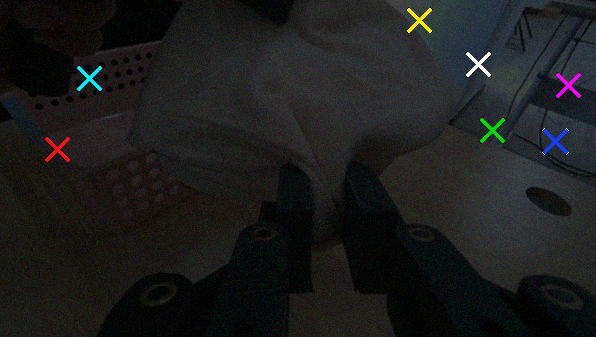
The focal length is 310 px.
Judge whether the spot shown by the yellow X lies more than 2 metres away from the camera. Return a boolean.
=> False
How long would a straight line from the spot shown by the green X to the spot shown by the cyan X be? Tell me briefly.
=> Around 1.98 metres.
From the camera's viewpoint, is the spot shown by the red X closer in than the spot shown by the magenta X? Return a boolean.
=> True
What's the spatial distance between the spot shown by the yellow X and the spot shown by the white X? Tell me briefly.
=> Approximately 0.37 metres.
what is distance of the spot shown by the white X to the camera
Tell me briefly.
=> It's 1.51 metres away.
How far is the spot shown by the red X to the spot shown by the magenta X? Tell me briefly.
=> Around 1.87 metres.
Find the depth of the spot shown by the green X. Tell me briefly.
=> Roughly 1.76 metres.
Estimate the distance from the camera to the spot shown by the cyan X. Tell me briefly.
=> Estimated at 0.36 metres.
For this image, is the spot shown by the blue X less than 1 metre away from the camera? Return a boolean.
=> False
